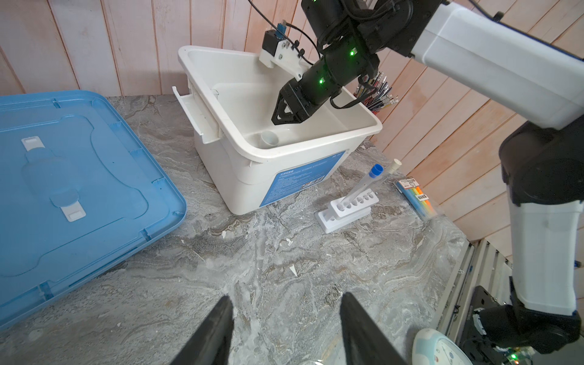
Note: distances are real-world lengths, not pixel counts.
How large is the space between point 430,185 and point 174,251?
30.93 inches

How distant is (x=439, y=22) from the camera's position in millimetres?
235

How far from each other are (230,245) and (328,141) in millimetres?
221

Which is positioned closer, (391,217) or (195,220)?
(195,220)

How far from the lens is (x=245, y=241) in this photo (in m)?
0.351

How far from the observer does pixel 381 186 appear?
1.962 ft

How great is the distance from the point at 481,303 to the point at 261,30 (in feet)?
2.672

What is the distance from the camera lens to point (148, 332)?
0.242m

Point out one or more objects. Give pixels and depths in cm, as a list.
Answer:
- white rack [346,210]: 41.5 cm
- white bin [243,180]: 28.5 cm
- blue lid [79,189]: 29.9 cm
- blue-capped tube [363,185]: 34.7 cm

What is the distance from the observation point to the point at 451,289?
18.17 inches

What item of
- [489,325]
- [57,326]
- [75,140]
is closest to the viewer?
[57,326]

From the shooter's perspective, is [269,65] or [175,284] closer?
[175,284]

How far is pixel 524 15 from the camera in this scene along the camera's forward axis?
47.6cm

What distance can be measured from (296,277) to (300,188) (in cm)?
16.7

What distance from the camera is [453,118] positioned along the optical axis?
615mm

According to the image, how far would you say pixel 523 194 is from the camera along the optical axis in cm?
27.1

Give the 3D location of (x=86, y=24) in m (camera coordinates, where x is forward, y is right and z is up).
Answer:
(0.343, -0.334, 0.258)

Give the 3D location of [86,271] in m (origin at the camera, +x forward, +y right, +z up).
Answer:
(0.249, -0.243, -0.094)
